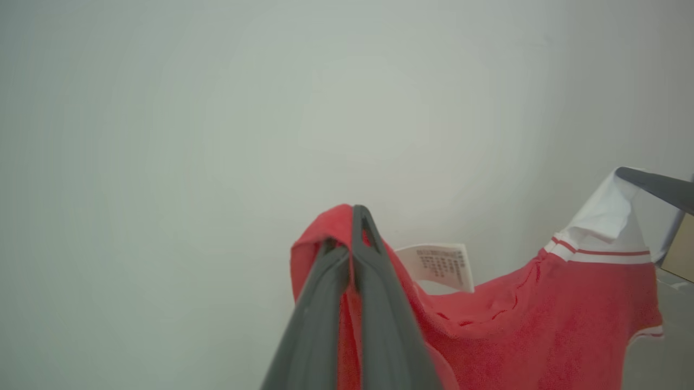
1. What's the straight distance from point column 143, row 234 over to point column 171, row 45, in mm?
Around 242 millimeters.
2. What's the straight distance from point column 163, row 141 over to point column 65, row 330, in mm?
Around 237 millimeters.
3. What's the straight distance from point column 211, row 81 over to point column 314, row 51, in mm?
Around 144 millimeters.
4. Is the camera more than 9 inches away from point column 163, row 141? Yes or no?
yes
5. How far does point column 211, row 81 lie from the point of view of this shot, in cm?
It's roughly 33.2 centimeters from the lens.
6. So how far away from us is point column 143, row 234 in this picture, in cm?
It's 27.5 centimeters away.
